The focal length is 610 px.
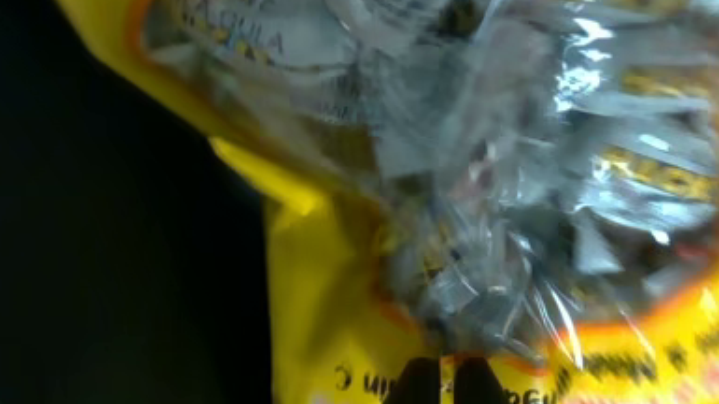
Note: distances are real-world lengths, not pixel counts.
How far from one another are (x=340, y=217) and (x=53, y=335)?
9.3 centimetres

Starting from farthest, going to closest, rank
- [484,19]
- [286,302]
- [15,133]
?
1. [15,133]
2. [286,302]
3. [484,19]

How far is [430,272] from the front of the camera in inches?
3.97

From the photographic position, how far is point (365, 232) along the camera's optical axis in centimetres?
10.6

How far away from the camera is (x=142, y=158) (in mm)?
140

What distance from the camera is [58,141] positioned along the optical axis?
0.139m

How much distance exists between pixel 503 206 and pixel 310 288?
3.8 centimetres

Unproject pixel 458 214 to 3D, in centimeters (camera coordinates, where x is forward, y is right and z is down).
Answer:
(9.8, 1.6, 0.2)

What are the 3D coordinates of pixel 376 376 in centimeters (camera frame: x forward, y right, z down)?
(10.8, 0.3, 3.0)

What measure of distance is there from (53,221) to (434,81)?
98 millimetres

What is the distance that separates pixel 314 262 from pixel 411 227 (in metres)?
0.020

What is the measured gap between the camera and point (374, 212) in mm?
104

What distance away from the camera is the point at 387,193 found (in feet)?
0.334

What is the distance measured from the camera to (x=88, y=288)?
6.07 inches

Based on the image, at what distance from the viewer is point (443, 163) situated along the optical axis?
9.7cm

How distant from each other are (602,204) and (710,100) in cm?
2.4

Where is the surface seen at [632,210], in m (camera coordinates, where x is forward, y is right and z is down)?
(0.093, 0.044, 0.001)

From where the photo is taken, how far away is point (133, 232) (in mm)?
148

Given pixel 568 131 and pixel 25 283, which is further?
pixel 25 283

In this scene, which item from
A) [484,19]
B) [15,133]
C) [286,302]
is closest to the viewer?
[484,19]

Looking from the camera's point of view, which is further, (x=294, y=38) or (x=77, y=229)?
(x=77, y=229)

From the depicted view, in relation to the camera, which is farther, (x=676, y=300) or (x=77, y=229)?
(x=77, y=229)

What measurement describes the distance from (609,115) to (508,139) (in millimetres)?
16
